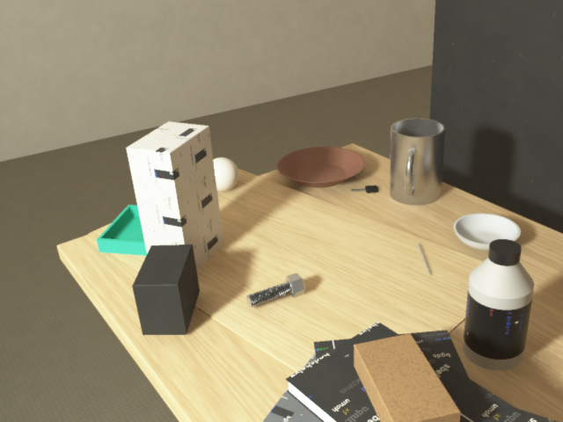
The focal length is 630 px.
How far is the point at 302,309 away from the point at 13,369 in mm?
1684

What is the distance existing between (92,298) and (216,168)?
303 millimetres

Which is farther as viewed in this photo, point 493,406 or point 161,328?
point 161,328

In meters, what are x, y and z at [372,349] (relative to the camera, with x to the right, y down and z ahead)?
(0.079, 0.120, 0.546)

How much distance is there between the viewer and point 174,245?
77.9 centimetres

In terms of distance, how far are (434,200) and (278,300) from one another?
34.0 cm

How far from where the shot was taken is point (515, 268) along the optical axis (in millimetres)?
618

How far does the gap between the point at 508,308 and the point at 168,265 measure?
0.375 metres

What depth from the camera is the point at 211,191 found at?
0.862m

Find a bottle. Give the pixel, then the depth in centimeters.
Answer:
(498,309), 62.2 centimeters

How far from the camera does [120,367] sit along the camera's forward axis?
2091mm

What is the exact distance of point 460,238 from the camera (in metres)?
0.855

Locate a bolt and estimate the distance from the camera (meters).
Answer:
(279, 290), 0.774 meters

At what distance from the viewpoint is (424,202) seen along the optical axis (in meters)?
0.981

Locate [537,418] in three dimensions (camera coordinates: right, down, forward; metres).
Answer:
(0.226, 0.184, 0.560)

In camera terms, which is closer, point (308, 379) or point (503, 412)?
point (503, 412)

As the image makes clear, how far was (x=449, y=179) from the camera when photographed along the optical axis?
1.349 metres

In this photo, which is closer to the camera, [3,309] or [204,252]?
[204,252]

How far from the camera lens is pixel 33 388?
2.030 meters

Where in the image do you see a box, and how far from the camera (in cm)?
[166,289], 70.8 cm

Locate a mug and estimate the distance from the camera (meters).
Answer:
[416,161], 0.949 meters
